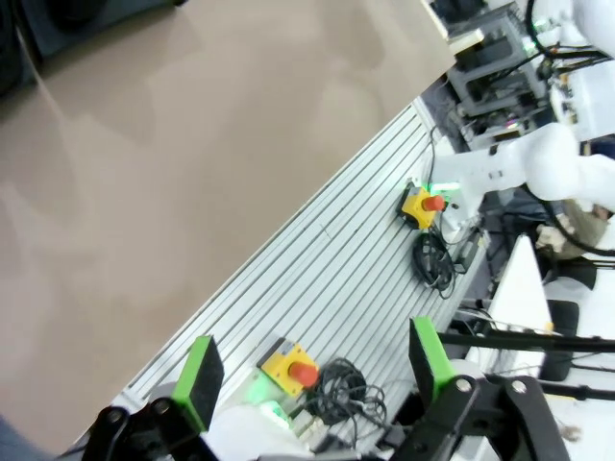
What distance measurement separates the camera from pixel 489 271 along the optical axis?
99.66 inches

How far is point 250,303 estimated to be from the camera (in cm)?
60.7

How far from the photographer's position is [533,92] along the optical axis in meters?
2.028

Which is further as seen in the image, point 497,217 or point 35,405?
point 497,217

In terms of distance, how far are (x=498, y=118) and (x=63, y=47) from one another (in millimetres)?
2872

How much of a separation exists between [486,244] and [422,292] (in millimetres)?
374

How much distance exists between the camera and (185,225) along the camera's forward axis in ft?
1.350

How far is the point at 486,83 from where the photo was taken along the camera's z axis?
7.584 feet

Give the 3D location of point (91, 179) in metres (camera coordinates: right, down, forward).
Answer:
(-0.252, -0.066, 0.345)

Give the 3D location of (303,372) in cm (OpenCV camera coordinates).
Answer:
(-1.2, 22.6, 54.9)

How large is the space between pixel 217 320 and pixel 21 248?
34.8cm

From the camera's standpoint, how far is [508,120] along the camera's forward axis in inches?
92.57

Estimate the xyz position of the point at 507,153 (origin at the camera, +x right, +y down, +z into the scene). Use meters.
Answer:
(0.469, -0.197, 0.722)

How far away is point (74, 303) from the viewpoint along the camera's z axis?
327mm

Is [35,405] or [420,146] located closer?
[35,405]

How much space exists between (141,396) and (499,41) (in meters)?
2.894

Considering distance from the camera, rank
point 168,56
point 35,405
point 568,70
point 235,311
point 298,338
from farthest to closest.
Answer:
point 568,70, point 298,338, point 235,311, point 168,56, point 35,405

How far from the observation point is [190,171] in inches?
16.44

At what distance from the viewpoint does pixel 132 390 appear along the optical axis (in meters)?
0.475

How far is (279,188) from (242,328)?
265 millimetres

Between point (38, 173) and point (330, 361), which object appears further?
point (330, 361)

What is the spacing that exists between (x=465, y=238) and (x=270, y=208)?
734mm

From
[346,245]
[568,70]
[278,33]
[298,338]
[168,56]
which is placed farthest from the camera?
[568,70]
